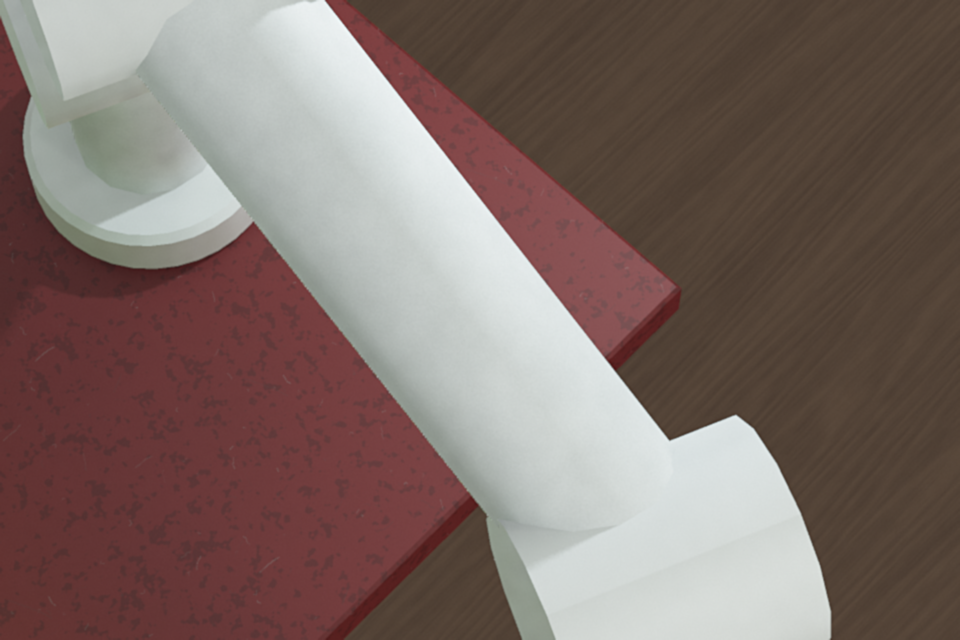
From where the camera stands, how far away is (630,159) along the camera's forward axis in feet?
8.384

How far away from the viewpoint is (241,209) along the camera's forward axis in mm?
1496

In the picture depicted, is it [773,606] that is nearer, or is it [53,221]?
[773,606]

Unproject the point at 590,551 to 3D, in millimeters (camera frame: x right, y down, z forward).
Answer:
(41, 85, 1133)

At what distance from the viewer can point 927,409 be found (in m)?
2.468

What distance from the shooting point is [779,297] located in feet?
8.224

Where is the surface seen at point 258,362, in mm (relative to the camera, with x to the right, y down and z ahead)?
(-108, 21, 1494)

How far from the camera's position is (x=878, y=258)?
252.0 centimetres

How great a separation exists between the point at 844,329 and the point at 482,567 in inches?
14.08

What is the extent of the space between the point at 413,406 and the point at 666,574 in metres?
0.113

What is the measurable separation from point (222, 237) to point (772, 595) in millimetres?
457

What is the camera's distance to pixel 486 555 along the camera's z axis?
2421 millimetres

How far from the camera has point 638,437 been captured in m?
1.148

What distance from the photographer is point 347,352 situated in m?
1.496

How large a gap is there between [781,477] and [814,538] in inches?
51.03

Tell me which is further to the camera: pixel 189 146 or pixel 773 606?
pixel 189 146

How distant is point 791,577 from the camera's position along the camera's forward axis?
1.138 metres

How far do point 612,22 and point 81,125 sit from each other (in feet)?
3.964

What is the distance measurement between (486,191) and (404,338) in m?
0.407

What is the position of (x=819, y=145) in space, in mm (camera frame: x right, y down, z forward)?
(283, -146, 2560)
